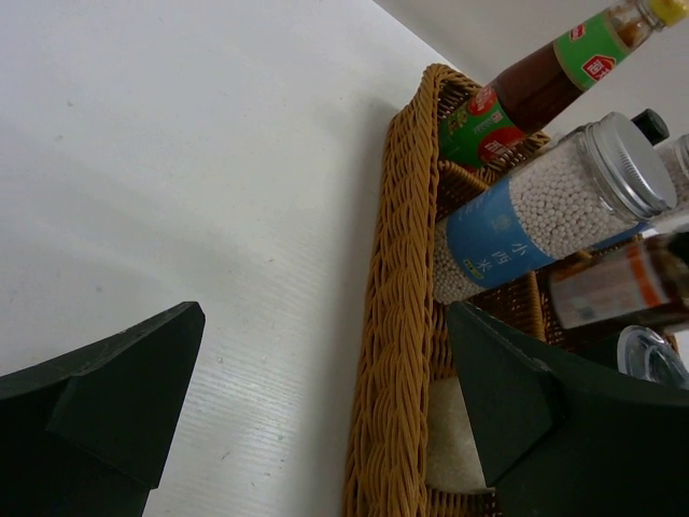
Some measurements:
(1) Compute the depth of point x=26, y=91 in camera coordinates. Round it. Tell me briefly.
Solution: Point x=26, y=91 appears at a camera distance of 22 cm.
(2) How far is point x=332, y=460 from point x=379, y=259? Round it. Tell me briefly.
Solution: The Euclidean distance from point x=332, y=460 to point x=379, y=259 measures 13 cm.
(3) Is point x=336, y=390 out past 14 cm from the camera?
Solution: Yep
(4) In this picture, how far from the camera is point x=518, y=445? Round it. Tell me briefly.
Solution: The range from the camera to point x=518, y=445 is 9 cm.
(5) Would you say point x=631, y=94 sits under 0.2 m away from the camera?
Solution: Nope
